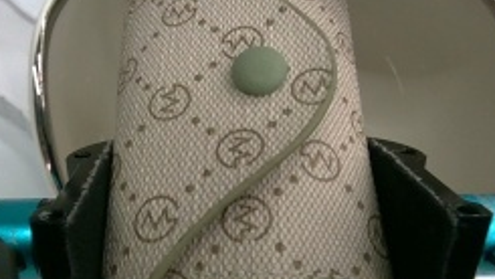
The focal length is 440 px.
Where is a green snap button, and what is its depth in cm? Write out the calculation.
Position in the image: (261, 69)
Edge pixels: (231, 71), (287, 71)
Size in pixels = 287 - 231 = 56 px
Physical size ≈ 1.2 cm
Depth = focal length × physical size / size in pixels = 440 × 1.2 / 56 = 9.4 cm
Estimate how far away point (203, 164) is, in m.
0.088
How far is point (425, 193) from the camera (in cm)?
8.0
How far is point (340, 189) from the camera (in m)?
0.088
